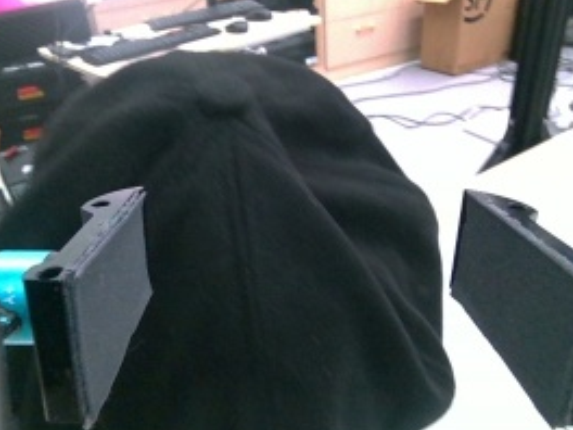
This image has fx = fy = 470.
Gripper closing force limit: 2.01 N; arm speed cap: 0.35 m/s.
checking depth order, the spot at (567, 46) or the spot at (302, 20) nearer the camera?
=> the spot at (302, 20)
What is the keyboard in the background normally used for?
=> Typing on a computer
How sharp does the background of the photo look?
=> Somewhat blurry and grainy
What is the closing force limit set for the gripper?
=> 2.01 N
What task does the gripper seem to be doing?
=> It seems to be reaching to grasp a piece of black headwear.
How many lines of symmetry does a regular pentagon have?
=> A regular pentagon has five lines of symmetry.
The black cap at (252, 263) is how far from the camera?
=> 151 mm
